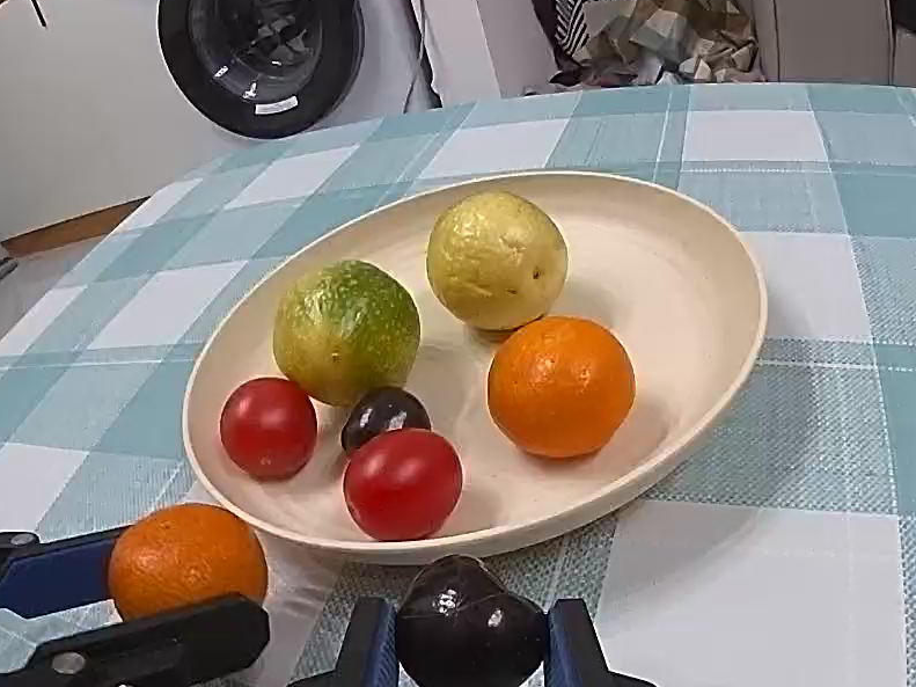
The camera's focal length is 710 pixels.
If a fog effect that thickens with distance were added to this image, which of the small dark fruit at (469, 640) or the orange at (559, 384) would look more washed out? the orange
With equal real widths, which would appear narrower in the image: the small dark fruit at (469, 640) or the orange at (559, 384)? the orange
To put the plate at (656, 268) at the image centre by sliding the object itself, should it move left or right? left
